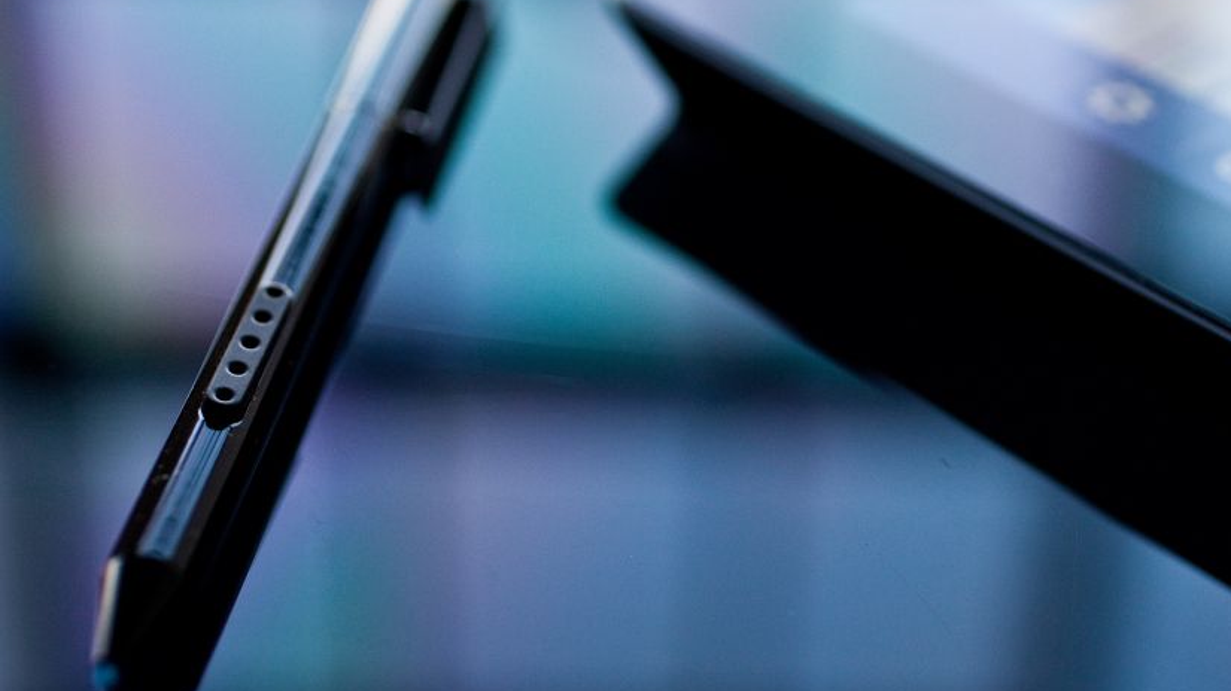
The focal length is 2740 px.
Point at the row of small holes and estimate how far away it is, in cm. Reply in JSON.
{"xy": [248, 341], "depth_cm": 31.0}
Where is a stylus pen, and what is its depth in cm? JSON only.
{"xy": [294, 323], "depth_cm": 31.7}
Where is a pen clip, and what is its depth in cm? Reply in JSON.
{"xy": [443, 91], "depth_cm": 38.4}
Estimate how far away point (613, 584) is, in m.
0.309
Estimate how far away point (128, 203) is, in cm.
37.1
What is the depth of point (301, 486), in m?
0.319
